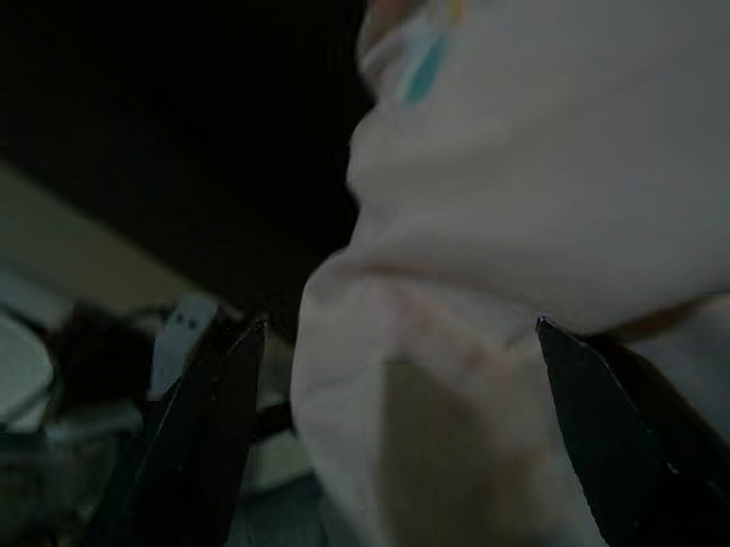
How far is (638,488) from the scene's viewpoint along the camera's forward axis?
7.1 cm

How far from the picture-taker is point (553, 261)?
0.303ft

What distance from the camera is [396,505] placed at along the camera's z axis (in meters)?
0.126

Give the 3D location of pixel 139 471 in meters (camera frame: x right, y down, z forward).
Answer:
(-0.032, 0.029, 0.065)

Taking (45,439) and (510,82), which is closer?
(510,82)

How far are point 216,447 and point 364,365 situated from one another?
0.069 meters

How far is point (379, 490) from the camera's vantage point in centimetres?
13.1

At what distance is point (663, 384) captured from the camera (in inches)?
3.06

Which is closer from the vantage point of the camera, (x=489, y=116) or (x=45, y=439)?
(x=489, y=116)

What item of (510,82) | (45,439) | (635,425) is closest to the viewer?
(635,425)

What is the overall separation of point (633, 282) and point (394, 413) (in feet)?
0.241

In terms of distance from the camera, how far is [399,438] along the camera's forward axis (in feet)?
0.437

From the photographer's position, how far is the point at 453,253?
0.114 metres

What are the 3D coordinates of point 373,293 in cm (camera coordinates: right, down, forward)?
(0.3, 0.8, 14.6)

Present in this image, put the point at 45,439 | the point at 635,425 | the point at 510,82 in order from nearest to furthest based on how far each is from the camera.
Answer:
1. the point at 635,425
2. the point at 510,82
3. the point at 45,439

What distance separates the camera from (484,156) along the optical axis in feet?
0.352

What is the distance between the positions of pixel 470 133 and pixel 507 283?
0.121 feet

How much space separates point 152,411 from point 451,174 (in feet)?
0.279

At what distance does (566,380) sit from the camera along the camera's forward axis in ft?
0.302

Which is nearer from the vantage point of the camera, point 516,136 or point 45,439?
point 516,136

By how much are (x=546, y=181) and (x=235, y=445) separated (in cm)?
7.9

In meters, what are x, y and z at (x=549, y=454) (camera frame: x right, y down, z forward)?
(0.044, 0.044, 0.110)
